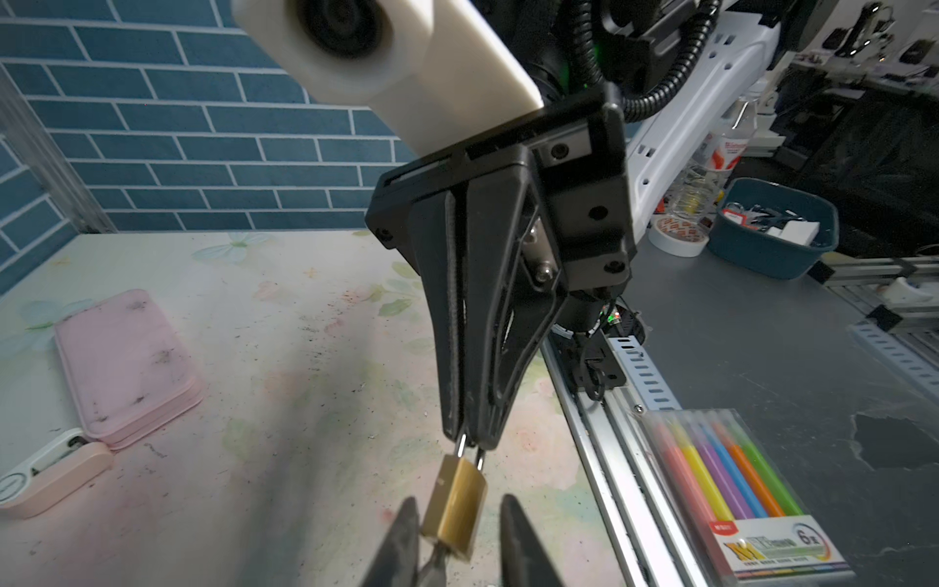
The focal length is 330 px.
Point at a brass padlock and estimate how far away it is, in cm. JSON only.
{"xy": [451, 518], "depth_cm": 8.6}
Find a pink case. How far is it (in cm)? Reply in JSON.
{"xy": [132, 377], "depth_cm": 32.8}
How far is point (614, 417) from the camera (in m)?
0.363
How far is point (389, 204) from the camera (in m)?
0.131
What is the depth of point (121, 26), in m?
0.442
